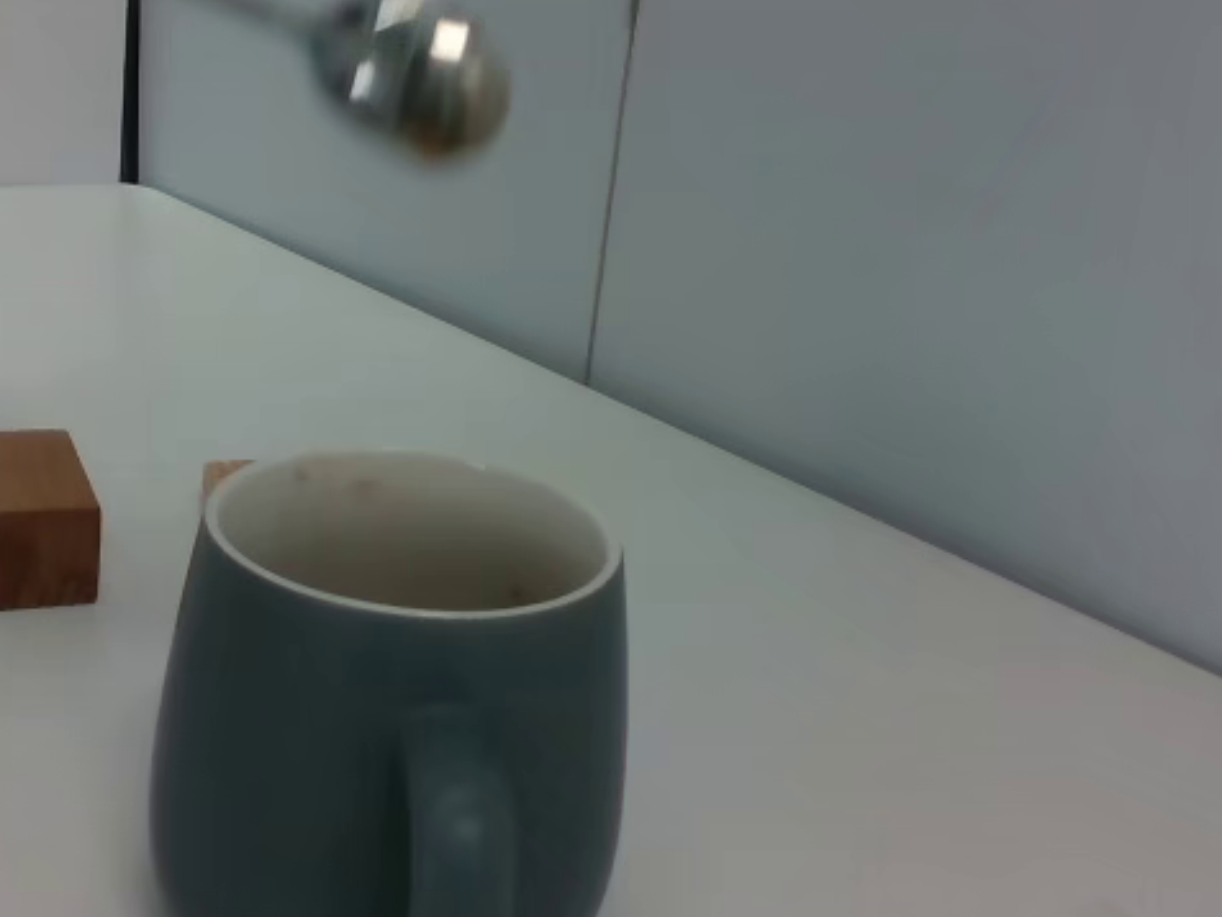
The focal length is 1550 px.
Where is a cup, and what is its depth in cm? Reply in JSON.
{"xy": [386, 792], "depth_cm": 25.2}
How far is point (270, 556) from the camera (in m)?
0.306
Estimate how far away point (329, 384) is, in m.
0.634
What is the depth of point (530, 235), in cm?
69.3
